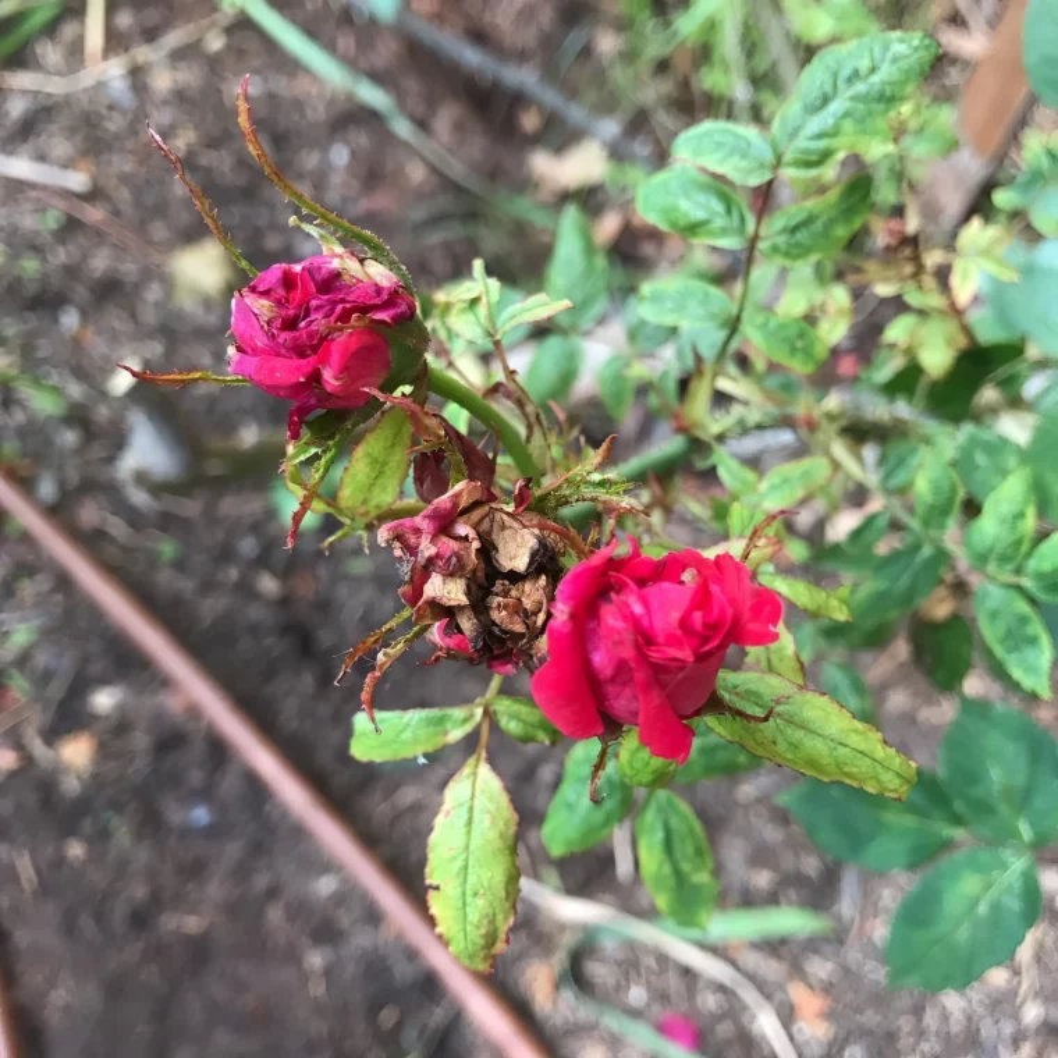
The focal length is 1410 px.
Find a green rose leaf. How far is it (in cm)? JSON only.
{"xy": [809, 735], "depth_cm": 24.7}
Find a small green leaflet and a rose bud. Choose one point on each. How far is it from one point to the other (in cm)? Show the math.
Small green leaflet: pixel (474, 865), depth ≈ 27.0 cm
Rose bud: pixel (646, 641), depth ≈ 21.1 cm
Offset in the image plane ≈ 5.5 cm
Depth offset = 27.0 − 21.1 = 5.9 cm
Distance = √(offset in the image plane² + depth offset²) = √(5.5² + 5.9²) = 8.1 cm
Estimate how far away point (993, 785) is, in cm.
34.5
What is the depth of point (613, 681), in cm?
21.7
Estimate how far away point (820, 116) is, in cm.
30.8
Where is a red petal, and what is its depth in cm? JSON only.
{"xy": [567, 684], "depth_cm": 21.7}
